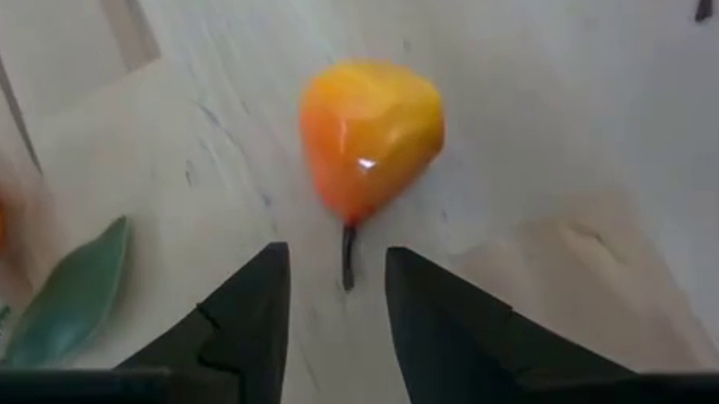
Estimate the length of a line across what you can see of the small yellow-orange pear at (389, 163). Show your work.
Physical size ≈ 2.7 cm
Opposite edges: (314, 183), (439, 150)
Apparent size = √((439 − 314)² + (183 − 150)²) = 129 px
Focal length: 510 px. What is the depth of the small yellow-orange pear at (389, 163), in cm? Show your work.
Distance = focal length × physical size / apparent size = 510 × 2.7 / 129 = 10.7 cm
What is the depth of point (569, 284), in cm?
11.6
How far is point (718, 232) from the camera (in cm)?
11.4
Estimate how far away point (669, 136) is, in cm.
11.8
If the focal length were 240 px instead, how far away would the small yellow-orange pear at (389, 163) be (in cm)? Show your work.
Distance = focal length × physical size / apparent size = 240 × 2.7 / 129 = 5.0 cm
